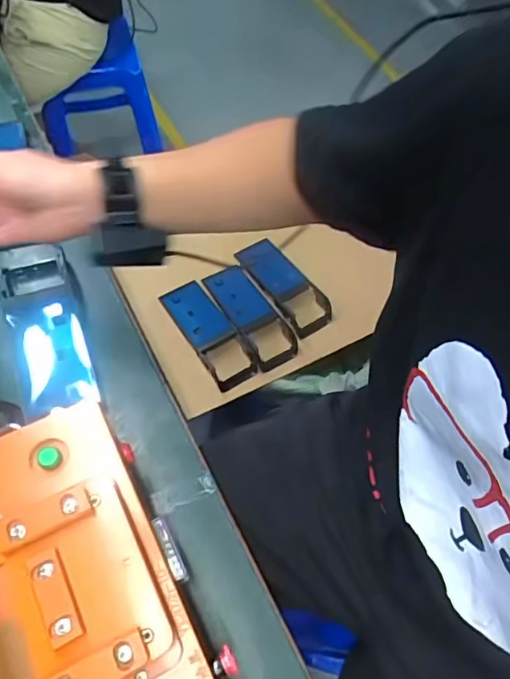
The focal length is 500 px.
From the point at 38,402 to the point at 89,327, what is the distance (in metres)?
0.146

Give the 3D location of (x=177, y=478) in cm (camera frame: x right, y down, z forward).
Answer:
(-7.7, 14.0, 50.1)

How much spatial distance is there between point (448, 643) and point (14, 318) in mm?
539

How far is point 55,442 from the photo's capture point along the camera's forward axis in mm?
393

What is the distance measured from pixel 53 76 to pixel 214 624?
4.394ft

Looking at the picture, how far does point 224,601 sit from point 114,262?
318mm

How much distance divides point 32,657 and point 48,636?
0.014m

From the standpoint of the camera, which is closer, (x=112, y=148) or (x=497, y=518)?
(x=497, y=518)

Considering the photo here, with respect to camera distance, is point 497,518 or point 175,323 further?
point 175,323

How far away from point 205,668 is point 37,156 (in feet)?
1.379

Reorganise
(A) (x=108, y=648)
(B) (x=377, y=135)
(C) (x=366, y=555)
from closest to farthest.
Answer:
(A) (x=108, y=648) → (B) (x=377, y=135) → (C) (x=366, y=555)

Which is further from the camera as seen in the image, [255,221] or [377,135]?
[255,221]

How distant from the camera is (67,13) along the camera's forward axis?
3.990 feet

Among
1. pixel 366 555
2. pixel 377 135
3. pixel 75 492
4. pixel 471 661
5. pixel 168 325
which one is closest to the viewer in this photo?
pixel 75 492

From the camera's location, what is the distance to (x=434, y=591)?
0.443 metres

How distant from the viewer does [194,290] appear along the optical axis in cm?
91.4

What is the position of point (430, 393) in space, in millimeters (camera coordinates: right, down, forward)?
(130, 40, 368)

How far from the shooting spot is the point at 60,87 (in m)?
1.315

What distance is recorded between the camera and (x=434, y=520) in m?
0.419

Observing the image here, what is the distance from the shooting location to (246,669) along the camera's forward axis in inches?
16.64

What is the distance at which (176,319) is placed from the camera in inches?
34.71

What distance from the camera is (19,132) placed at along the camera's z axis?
0.711 meters

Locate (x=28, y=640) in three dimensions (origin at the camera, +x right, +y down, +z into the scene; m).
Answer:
(-0.135, 0.180, 0.299)
